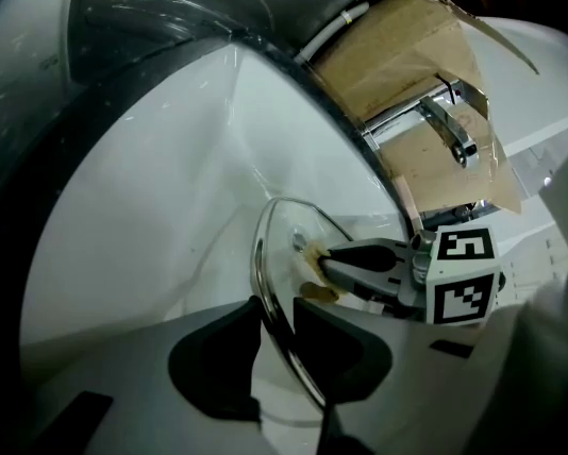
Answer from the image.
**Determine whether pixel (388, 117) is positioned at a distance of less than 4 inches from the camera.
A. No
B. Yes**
A.

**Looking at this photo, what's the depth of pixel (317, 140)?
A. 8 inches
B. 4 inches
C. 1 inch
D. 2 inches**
A.

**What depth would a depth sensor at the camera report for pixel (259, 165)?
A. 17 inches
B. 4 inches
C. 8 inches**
C.

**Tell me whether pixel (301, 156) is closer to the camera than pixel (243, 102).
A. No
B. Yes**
A.

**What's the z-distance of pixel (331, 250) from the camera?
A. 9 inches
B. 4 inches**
A.

